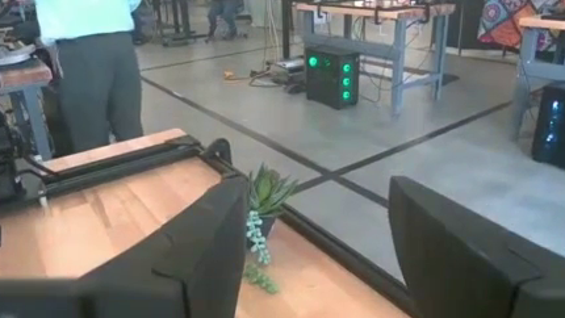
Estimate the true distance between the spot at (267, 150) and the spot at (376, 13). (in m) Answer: 1.34 m
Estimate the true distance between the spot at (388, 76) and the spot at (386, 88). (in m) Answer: 0.11 m
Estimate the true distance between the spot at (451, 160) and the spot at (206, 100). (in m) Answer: 2.32 m
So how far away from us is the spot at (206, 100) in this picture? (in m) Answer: 4.10 m
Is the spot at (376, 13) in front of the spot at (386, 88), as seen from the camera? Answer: yep
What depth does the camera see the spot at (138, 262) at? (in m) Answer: 0.07 m
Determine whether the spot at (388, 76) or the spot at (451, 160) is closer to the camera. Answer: the spot at (451, 160)
